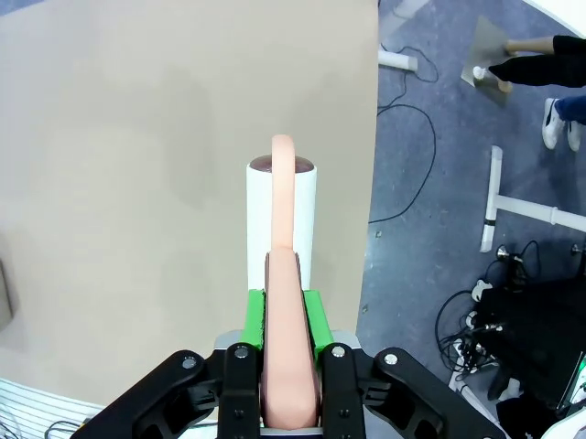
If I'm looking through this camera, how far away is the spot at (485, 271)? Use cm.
140.8 cm
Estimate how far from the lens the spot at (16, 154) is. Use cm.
32.2 cm
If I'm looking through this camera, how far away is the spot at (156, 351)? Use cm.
39.3 cm
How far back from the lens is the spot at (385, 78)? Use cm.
118.6 cm
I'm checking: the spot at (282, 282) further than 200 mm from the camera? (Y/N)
N
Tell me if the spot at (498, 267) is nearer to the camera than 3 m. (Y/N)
Y
